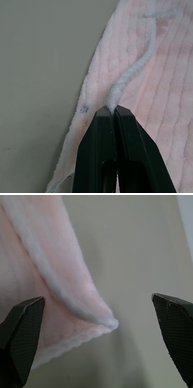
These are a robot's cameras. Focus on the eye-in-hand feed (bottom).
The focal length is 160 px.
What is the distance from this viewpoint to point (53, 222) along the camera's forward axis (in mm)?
139

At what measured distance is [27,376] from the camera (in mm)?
68

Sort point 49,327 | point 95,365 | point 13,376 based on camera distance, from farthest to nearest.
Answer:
point 95,365, point 49,327, point 13,376

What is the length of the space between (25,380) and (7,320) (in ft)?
0.089

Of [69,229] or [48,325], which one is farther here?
[69,229]

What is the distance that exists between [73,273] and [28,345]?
0.222ft

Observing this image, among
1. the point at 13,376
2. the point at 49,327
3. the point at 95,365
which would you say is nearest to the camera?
the point at 13,376

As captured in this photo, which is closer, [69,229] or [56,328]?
[56,328]

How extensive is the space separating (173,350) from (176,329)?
0.035ft

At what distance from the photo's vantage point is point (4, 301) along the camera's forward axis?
9.4 centimetres

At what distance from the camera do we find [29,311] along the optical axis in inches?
2.87

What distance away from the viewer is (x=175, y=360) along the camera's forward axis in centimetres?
7.9

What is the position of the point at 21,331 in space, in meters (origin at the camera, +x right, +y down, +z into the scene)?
(-0.031, 0.017, 0.064)

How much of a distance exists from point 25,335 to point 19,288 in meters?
0.044

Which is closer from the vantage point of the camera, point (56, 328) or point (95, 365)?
point (56, 328)

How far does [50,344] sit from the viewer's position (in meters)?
0.092

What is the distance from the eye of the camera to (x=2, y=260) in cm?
9.8

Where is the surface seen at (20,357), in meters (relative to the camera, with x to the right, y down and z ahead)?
(-0.031, 0.027, 0.063)

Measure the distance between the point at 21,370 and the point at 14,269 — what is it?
65 millimetres

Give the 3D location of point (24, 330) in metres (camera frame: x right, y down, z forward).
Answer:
(-0.031, 0.017, 0.066)

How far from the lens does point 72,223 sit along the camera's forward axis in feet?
0.523

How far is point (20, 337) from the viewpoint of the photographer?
0.063 m

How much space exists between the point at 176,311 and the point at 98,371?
89mm
